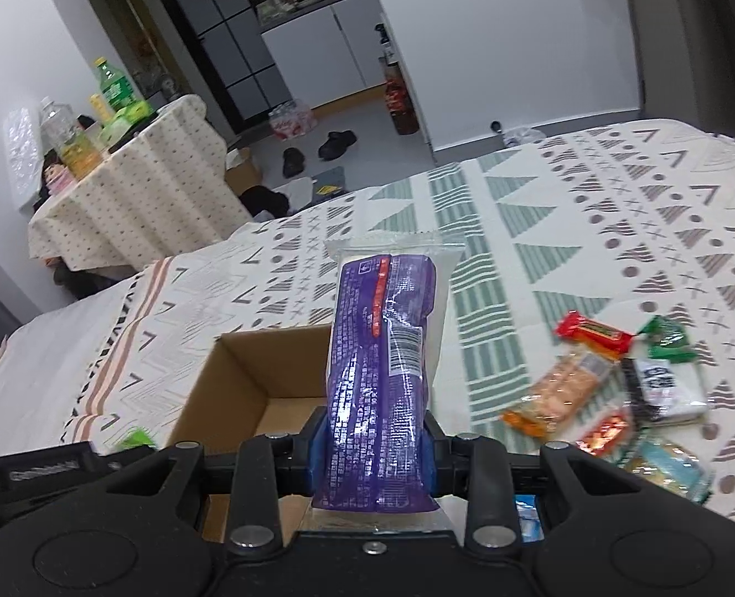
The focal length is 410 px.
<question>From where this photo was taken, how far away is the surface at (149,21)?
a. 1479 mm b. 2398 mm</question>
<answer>b. 2398 mm</answer>
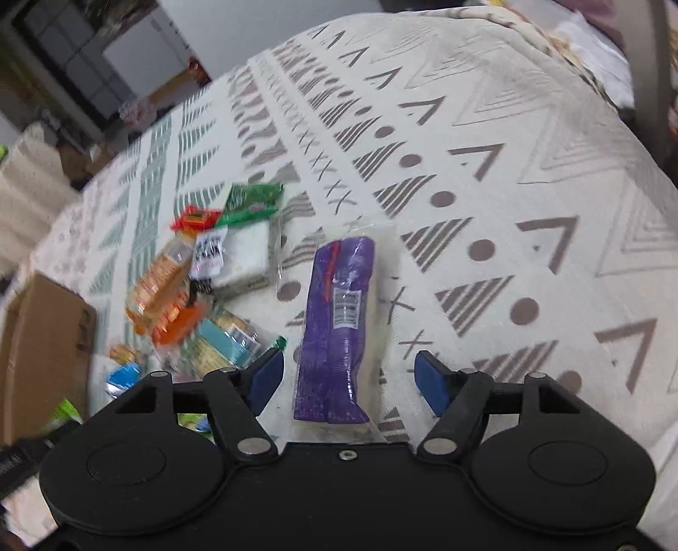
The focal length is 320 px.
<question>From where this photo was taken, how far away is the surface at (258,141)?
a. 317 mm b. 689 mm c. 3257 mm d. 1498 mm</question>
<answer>a. 317 mm</answer>
